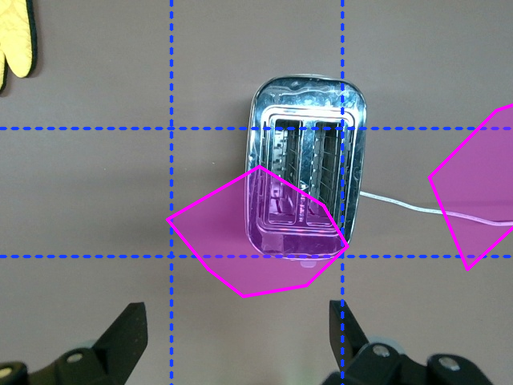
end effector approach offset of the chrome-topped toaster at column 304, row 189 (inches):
10.1
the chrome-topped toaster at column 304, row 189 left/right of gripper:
right
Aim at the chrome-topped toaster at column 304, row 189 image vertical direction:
up
